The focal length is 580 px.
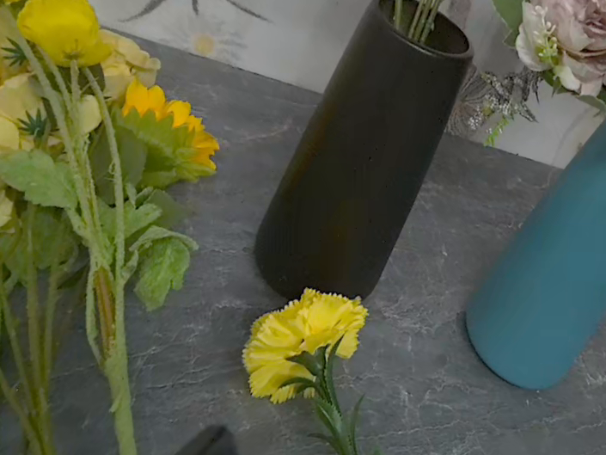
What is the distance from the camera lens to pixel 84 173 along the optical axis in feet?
1.25

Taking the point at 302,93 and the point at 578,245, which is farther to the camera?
the point at 302,93

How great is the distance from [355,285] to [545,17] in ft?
0.78

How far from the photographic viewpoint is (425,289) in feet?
1.60

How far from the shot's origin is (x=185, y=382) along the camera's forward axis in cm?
39.5

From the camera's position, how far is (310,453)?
381 millimetres

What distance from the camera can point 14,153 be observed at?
1.244 feet

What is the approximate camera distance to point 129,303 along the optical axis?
0.42 meters

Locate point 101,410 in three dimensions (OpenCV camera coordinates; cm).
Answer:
(-9.6, 8.6, 37.4)

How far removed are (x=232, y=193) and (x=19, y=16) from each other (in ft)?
0.58

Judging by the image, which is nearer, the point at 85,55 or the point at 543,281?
the point at 543,281

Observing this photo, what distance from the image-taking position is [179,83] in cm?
57.9

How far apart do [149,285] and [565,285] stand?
260mm

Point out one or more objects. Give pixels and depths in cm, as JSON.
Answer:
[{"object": "teal vase", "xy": [560, 262], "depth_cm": 37.8}]

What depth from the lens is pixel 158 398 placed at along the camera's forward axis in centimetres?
38.4

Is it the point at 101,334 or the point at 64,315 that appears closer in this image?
the point at 101,334

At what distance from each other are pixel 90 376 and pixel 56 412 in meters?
0.02

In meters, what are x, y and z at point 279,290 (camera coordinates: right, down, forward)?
(-0.010, 0.039, 0.441)
